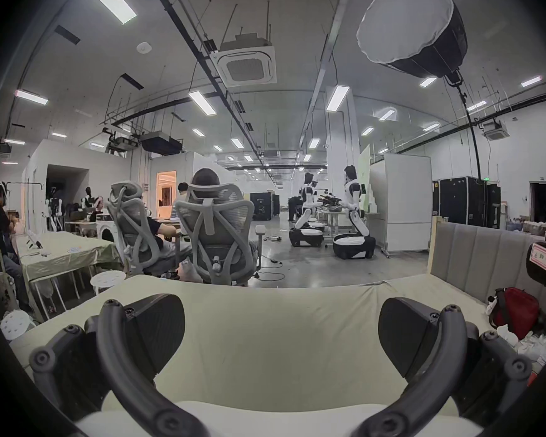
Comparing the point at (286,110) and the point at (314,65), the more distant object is the point at (286,110).
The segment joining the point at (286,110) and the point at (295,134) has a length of 143cm.
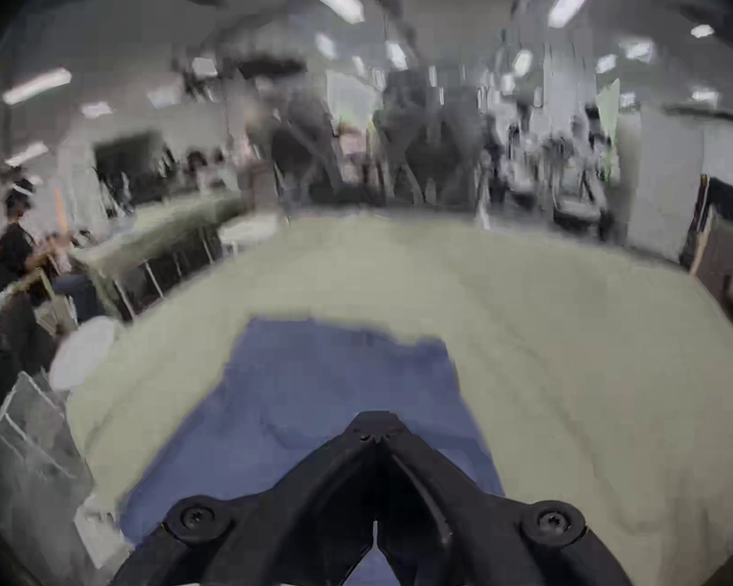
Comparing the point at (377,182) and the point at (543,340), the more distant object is the point at (377,182).
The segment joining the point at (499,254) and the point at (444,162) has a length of 60cm.
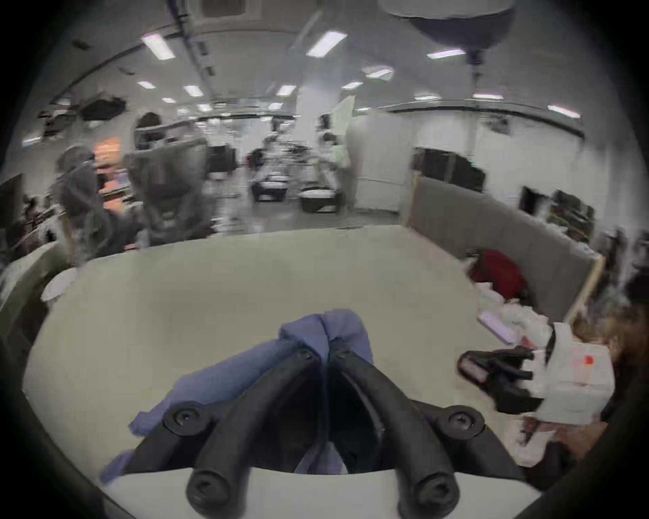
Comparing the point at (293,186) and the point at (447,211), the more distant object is the point at (293,186).
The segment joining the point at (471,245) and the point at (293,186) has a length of 371cm.
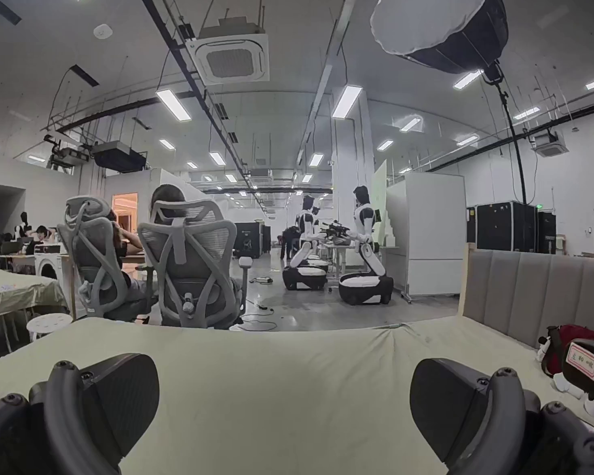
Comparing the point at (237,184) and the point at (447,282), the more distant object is the point at (237,184).
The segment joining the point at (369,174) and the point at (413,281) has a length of 366cm.
